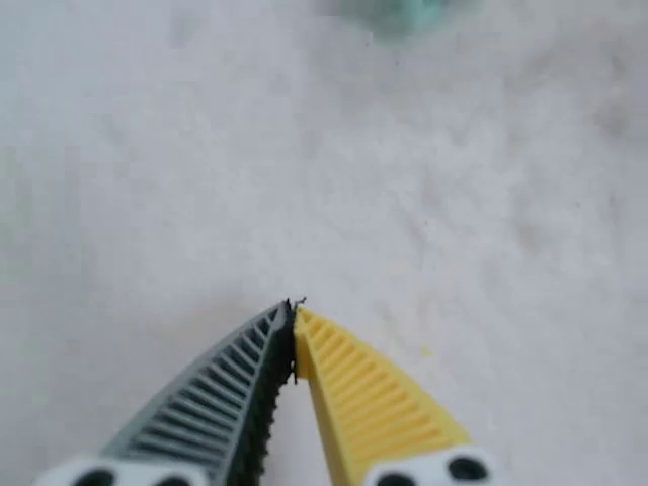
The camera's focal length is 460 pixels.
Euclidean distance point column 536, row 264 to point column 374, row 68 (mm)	84
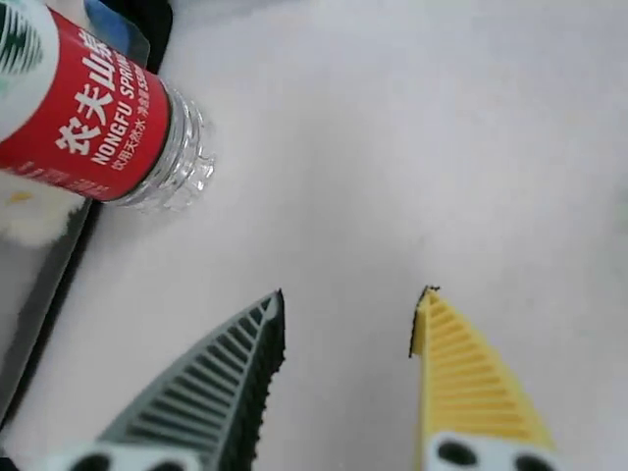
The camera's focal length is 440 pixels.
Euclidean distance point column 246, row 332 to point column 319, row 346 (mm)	69
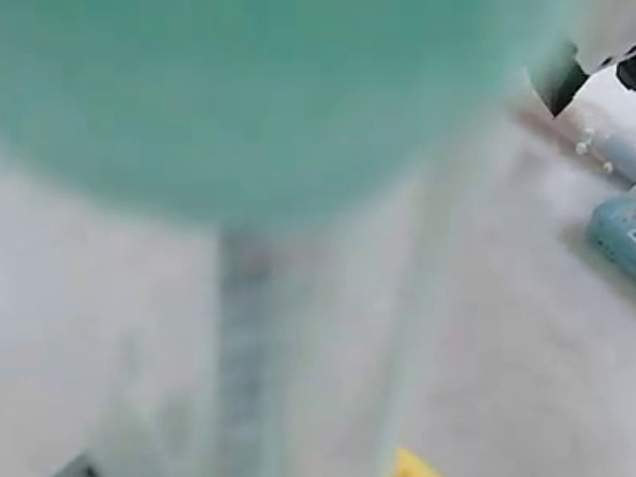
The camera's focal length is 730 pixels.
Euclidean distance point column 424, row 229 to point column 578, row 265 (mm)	55
